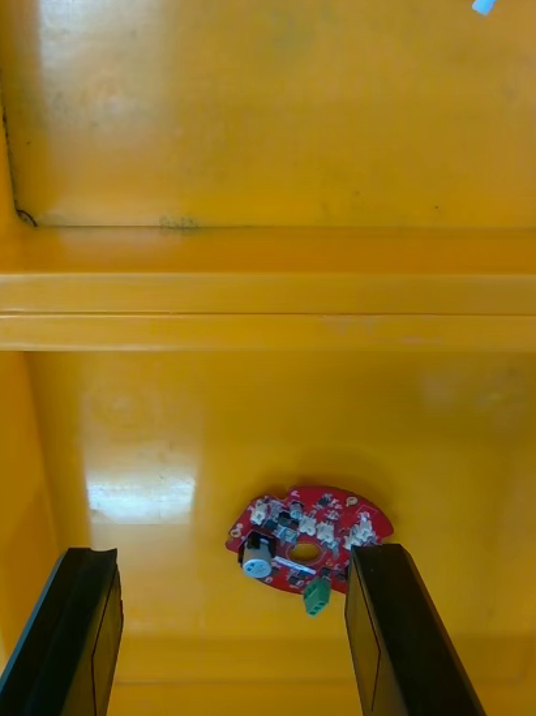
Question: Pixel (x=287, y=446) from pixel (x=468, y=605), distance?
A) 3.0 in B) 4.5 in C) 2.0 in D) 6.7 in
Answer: D) 6.7 in

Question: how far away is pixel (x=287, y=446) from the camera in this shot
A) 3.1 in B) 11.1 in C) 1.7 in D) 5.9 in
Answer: B) 11.1 in

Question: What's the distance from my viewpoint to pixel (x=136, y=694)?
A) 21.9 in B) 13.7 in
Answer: B) 13.7 in

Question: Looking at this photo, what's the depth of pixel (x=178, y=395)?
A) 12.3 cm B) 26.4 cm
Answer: B) 26.4 cm

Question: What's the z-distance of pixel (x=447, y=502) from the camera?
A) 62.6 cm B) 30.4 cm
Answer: B) 30.4 cm

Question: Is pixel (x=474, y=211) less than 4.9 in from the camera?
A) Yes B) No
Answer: B) No

